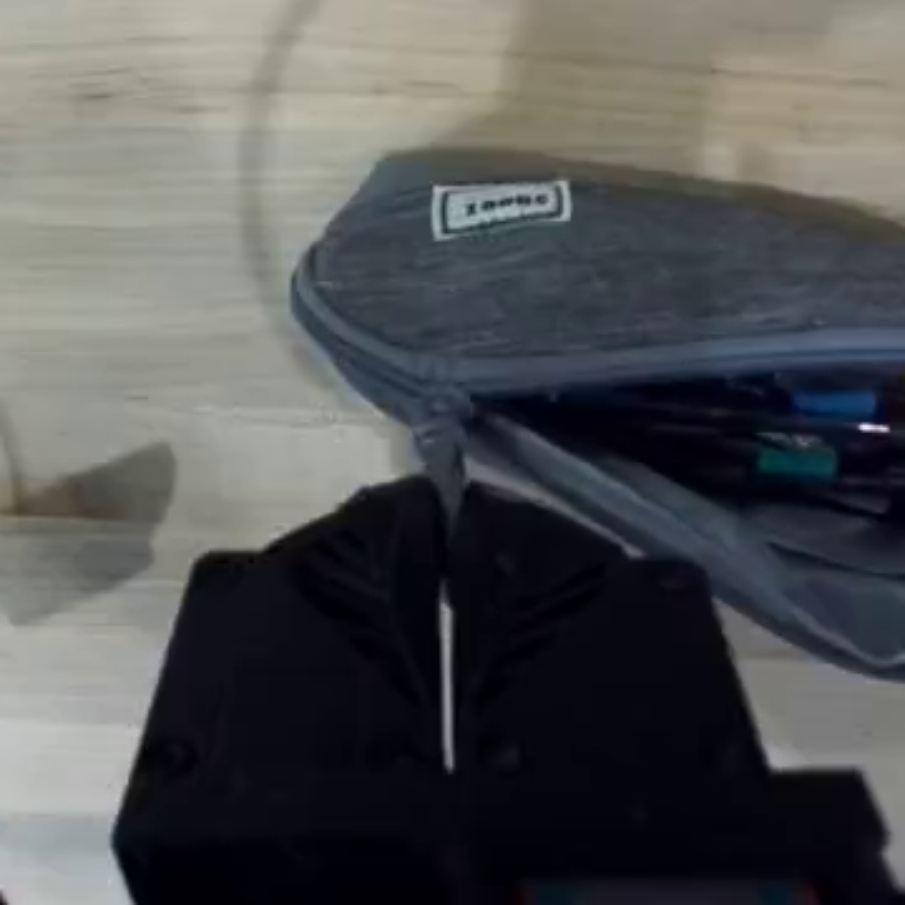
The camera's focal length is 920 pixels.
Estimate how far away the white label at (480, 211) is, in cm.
24.4
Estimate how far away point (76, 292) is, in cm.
30.7
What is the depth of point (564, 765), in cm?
10.4
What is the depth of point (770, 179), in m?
0.280
